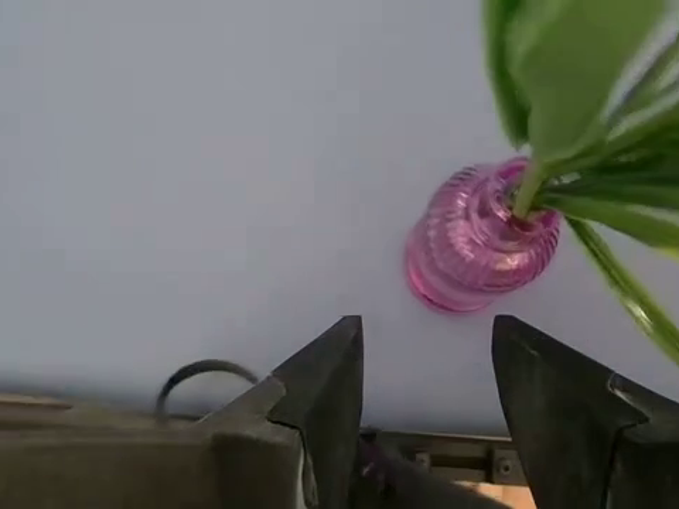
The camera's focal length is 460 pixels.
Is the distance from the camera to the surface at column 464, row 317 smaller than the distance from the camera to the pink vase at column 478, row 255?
No.
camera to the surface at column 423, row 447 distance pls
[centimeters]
23.6 cm.
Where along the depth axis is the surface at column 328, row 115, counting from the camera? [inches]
11.7 in.
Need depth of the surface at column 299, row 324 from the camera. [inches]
10.2 in.
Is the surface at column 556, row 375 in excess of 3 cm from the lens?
Yes.
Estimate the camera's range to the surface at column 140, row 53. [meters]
0.309 m.
